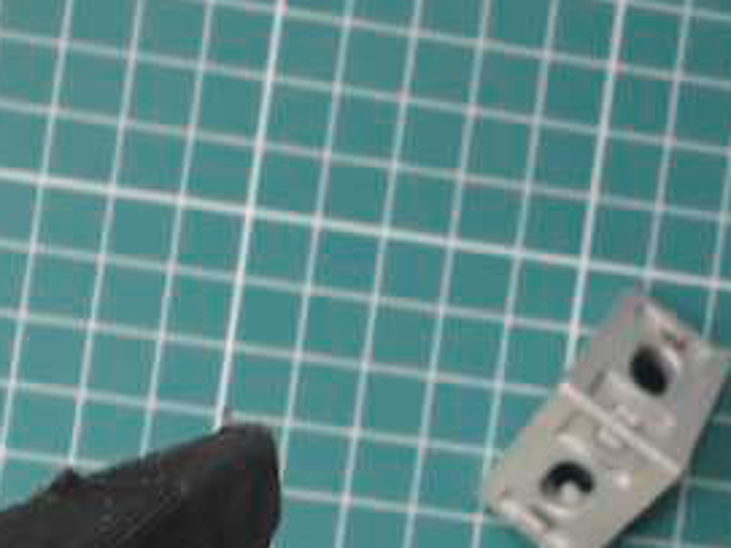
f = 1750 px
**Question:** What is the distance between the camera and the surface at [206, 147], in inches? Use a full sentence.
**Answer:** The camera is separated from the surface at [206, 147] by 9.9 in.

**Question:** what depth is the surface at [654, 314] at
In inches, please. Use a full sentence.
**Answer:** The camera sees the surface at [654, 314] at a depth of 9.6 in.

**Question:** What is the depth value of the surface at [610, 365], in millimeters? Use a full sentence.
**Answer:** Along the camera's viewing axis, the surface at [610, 365] is 241 mm out.

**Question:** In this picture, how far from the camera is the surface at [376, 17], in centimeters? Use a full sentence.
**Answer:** The surface at [376, 17] has a depth from the camera of 25.4 cm.

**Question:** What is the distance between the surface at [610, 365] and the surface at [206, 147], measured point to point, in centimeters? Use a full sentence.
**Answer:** The surface at [610, 365] and the surface at [206, 147] sit about 6.5 cm from each other.

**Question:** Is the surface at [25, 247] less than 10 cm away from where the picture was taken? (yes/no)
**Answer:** no

